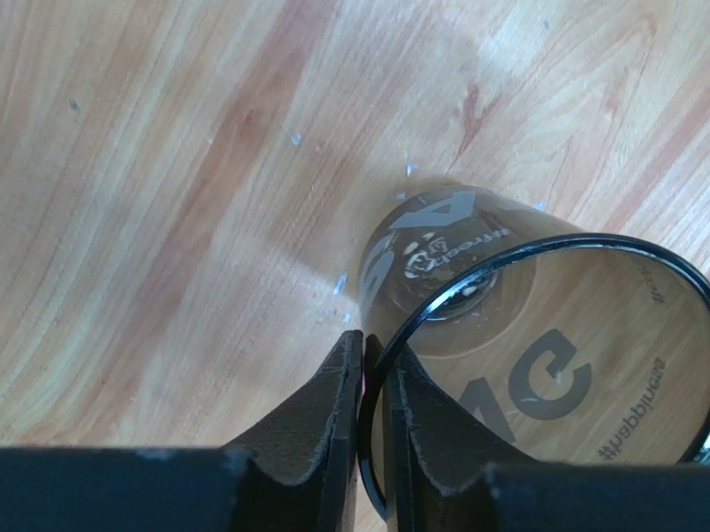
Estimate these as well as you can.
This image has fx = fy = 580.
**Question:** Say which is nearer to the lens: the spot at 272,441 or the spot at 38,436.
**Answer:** The spot at 272,441.

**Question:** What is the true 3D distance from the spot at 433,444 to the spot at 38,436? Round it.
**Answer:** Approximately 18 cm.

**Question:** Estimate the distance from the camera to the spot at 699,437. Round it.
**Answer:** Approximately 14 cm.

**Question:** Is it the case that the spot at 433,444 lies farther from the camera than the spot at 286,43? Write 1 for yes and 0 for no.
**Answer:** 0

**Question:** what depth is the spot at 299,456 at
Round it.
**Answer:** Approximately 7 cm.

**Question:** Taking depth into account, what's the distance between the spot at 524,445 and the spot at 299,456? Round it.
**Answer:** Approximately 11 cm.

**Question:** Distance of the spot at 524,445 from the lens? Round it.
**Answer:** Approximately 16 cm.

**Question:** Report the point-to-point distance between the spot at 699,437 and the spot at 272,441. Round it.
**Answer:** Approximately 12 cm.

